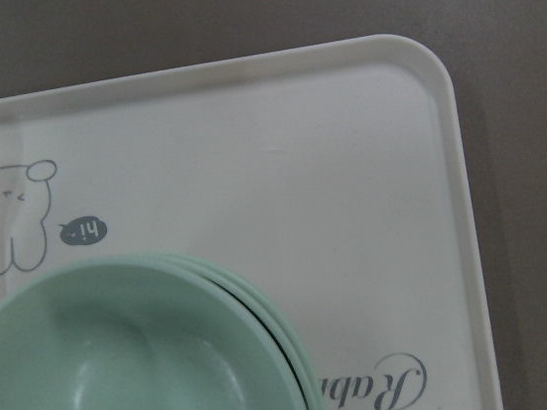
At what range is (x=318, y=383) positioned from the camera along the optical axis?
225mm

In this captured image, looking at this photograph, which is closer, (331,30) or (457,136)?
(457,136)

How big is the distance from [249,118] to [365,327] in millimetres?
124

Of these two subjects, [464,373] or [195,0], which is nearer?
[464,373]

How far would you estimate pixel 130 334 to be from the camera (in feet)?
0.683

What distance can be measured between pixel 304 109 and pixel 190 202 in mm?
79

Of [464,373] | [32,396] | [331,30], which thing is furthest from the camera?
[331,30]

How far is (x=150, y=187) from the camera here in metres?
0.253

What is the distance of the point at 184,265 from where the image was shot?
0.240m

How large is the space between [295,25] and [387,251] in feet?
0.432

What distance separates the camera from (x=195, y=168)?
25.1cm

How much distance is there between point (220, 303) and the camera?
0.202 metres

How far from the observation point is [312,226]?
0.237 metres

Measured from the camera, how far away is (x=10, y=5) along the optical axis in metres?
0.281

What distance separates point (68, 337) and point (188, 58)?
158 millimetres

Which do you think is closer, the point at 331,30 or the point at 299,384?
the point at 299,384

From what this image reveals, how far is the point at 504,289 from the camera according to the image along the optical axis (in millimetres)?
221

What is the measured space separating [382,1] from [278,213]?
0.414 ft

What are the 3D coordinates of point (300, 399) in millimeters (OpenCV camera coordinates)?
(11, 83, 195)

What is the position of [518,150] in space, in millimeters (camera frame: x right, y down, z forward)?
(121, -27, 227)

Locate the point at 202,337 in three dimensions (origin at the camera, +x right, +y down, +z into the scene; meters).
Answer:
(-0.033, 0.060, 0.210)

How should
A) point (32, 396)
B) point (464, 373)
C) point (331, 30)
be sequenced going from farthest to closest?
point (331, 30)
point (464, 373)
point (32, 396)

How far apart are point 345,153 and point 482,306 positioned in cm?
9.9
